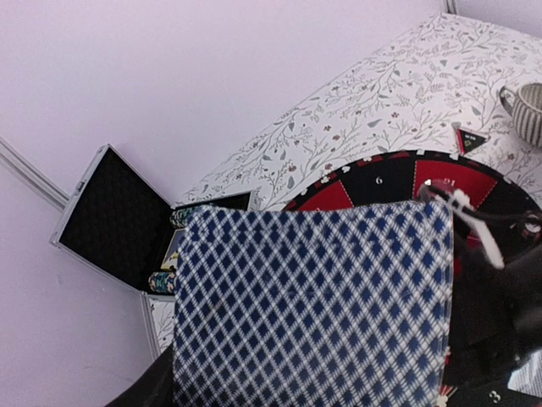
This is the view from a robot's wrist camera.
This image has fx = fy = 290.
how far away is point column 411, row 94 from the camera in this shot
=> Close to 0.518 m.
How far back from the lens is point column 295, row 174?
=> 0.540 m from the camera.
Out of point column 401, row 182 and point column 269, row 116, which is closer in?
=> Pretty sure it's point column 401, row 182.
Please compute the straight-line distance between point column 263, row 174 and point column 56, row 391.
=> 0.530 m or so.
how about point column 263, row 174, is it farther than 0.8 m from the camera
True or false?
=> False
